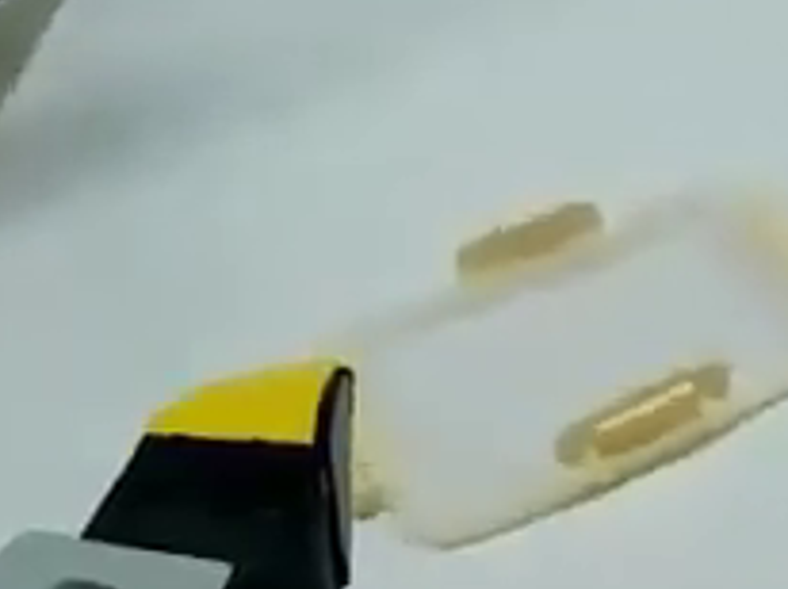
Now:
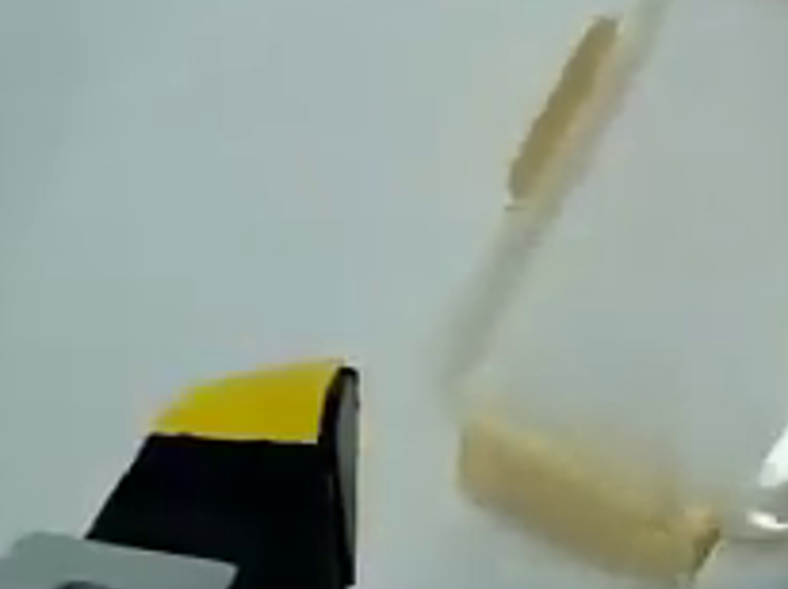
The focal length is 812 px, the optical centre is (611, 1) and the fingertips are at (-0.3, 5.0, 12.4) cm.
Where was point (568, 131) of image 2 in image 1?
[519, 258]
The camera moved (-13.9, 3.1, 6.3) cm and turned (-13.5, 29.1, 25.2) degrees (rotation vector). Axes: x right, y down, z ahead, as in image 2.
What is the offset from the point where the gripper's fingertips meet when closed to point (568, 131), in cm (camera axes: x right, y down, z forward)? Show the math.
Match in image 1: (519, 258)
Lens distortion: small
Without the rotation = (519, 258) rotated by (13.5, -29.1, -25.2) degrees = (167, 200)
Disparity in x = 167 - 568 = -401 px
Pixels from centre = 167 - 611 = -444 px
Depth = (focal length · move right - pixels from centre · move ahead) / disparity = (812 · (-13.9) - (-444) · 6.3) / (-401) = (-11286.8 - (-2797.2)) / (-401) = -8489.6 / (-401) = 21.2 cm
Right of the camera = (x - centre x) · depth / focal length = (568 - 611) · 21.2 / 812 = -1.1 cm
Down from the camera = (y - centre y) · depth / focal length = (131 - 1) · 21.2 / 812 = 3.4 cm
From the fingertips = (right, down, depth) - fingertips = (-1.1, 3.4, 21.2) - (-0.3, 5.0, 12.4) = (-0.8, -1.6, 8.8) cm
Between the fingers? no
